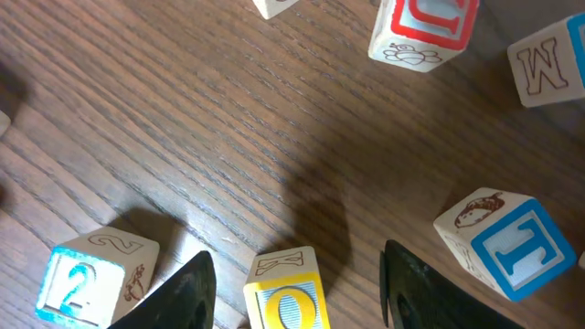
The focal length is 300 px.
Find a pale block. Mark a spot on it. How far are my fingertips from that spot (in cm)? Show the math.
Where the fingertips would meet: pixel (289, 272), depth ≈ 9.5 cm
Pale block: pixel (500, 234), depth ≈ 11.0 cm
Forward = object depth - fingertip depth = 11.0 - 9.5 = 1.5 cm
Right of the fingertips ≈ 7.9 cm
Down from the fingertips ≈ -0.8 cm
Straight-line distance = √(forward² + right² + down²) = √(1.5² + 7.9² + (-0.8)²) = 8.1 cm
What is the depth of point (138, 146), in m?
0.141
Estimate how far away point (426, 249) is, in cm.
14.2
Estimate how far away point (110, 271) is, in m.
0.113
